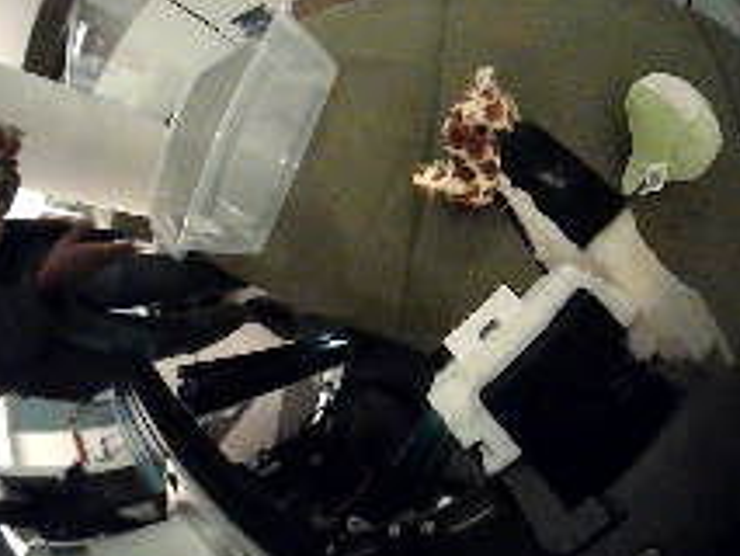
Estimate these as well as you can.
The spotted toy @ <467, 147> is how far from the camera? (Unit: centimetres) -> approximately 24.4 cm
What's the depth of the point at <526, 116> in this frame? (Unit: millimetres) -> approximately 287 mm
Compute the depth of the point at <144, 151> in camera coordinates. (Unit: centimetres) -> approximately 91.5 cm
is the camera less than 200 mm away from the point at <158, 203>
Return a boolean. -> false
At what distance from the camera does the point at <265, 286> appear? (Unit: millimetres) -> approximately 533 mm
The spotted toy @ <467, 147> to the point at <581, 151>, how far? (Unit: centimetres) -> approximately 17.5 cm
